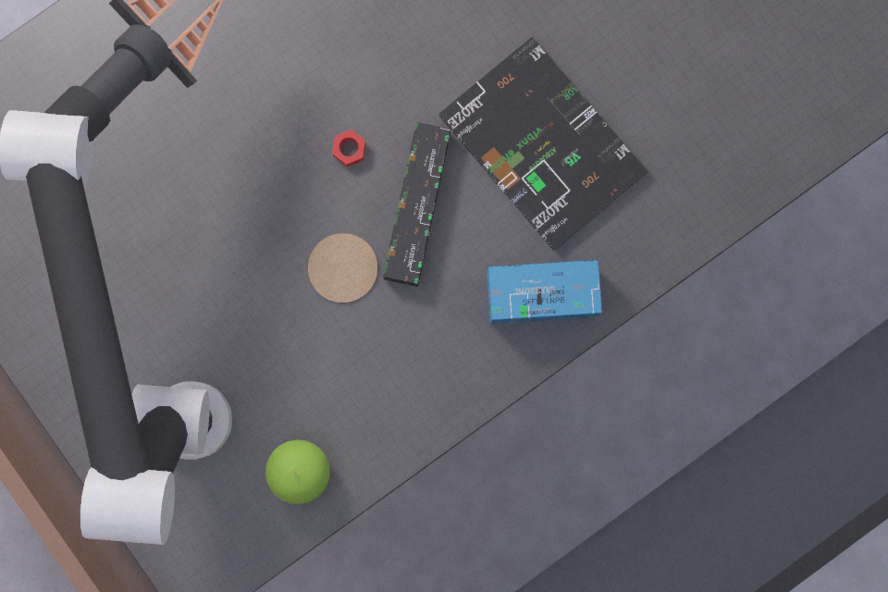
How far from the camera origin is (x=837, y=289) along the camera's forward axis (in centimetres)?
272.5

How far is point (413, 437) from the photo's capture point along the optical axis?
6.157ft

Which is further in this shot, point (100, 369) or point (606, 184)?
point (606, 184)

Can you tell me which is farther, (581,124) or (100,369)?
(581,124)

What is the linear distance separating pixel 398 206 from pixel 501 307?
0.183m

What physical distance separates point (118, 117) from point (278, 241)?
0.848ft

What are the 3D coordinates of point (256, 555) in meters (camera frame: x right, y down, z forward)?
(-0.231, 0.320, 1.863)

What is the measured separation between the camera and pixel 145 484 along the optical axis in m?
1.490

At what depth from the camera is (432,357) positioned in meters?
1.886

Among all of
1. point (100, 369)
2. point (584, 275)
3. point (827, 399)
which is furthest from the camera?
point (827, 399)

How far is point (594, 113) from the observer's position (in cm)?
189.8

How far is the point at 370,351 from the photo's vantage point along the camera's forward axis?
1886 mm

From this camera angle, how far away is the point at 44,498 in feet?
5.790

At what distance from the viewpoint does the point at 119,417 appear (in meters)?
1.507

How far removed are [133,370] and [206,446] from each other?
140mm

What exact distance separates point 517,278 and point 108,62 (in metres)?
0.543

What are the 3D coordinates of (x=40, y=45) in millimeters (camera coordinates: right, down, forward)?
(-513, -318, 1919)
